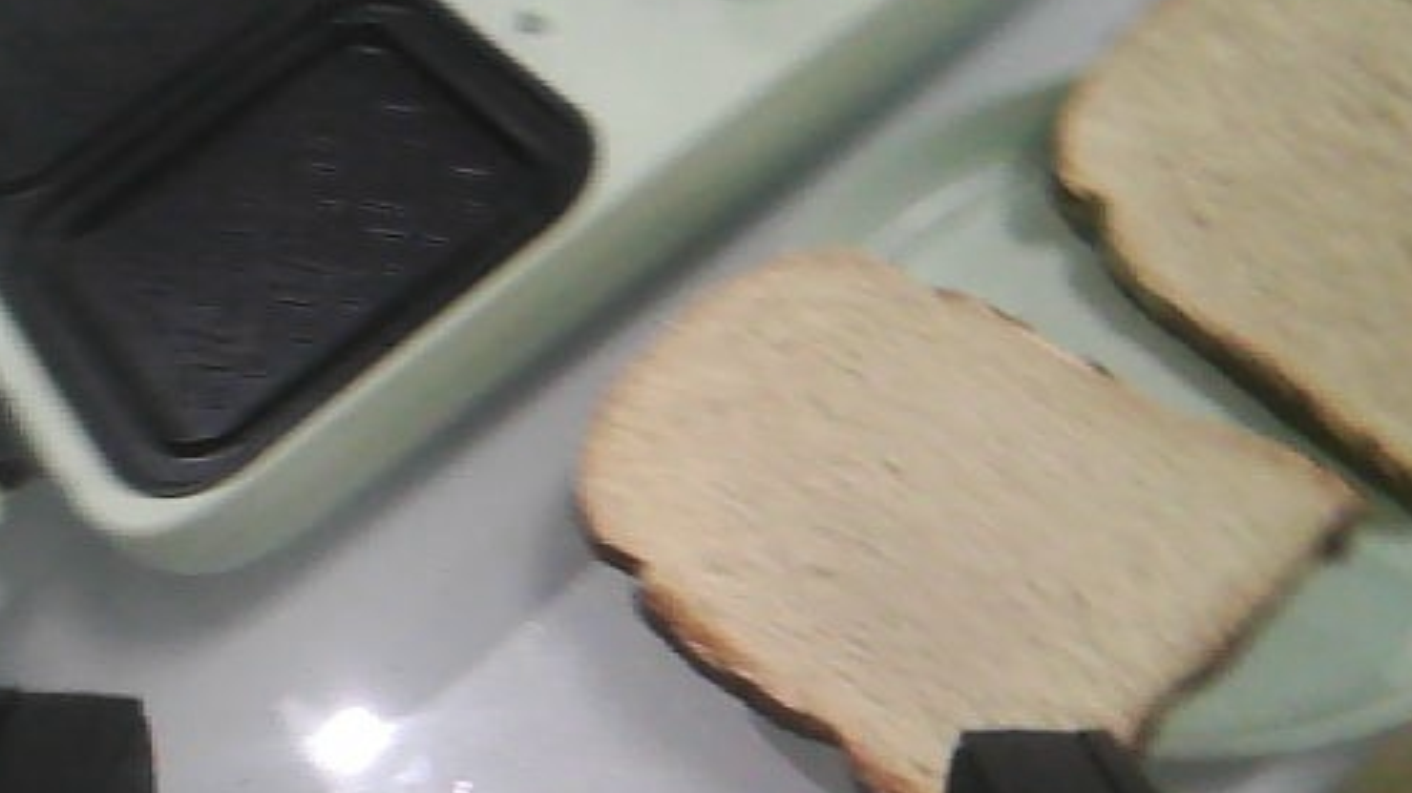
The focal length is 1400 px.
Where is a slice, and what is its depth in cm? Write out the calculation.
Pixel: (917, 528)
Edge pixels: (700, 302), (1169, 696)
Span in the image = sqrt((1169 - 700)**2 + (696 - 302)**2) = 613 px
Real span ~ 13.2 cm
Distance from the camera = focal length * real span / span in the image = 1400 * 13.2 / 613 = 30.1 cm
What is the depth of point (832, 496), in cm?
29.9
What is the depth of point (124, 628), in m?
0.373
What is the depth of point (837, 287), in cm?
32.6
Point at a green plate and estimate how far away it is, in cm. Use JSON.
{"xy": [1376, 642], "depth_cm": 27.8}
